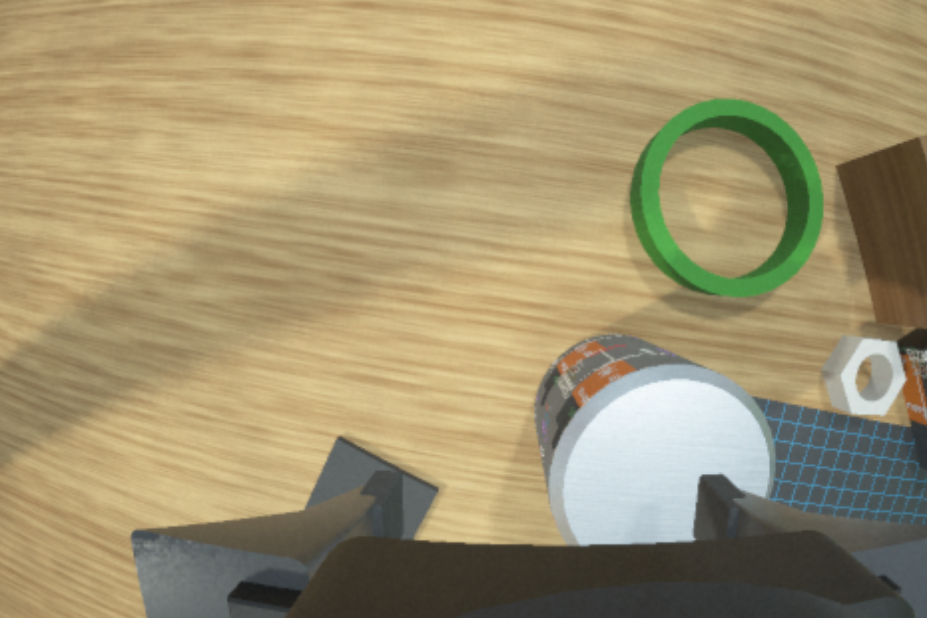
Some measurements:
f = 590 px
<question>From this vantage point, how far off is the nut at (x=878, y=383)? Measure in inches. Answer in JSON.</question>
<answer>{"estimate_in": 10.6}</answer>
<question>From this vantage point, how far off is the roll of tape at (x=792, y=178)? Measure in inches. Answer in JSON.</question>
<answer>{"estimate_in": 10.4}</answer>
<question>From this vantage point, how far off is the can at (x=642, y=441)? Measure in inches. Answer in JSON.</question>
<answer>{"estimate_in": 6.5}</answer>
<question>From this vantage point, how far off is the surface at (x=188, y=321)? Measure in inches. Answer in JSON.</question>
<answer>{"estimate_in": 10.8}</answer>
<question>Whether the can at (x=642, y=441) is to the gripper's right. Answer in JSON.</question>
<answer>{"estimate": true}</answer>
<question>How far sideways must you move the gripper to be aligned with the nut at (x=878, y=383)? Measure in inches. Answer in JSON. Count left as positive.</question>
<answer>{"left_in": -7.3}</answer>
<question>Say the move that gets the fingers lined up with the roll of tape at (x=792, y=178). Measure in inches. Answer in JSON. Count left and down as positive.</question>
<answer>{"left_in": -5.1, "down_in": -4.1}</answer>
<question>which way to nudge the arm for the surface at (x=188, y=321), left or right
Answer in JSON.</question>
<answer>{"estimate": "left"}</answer>
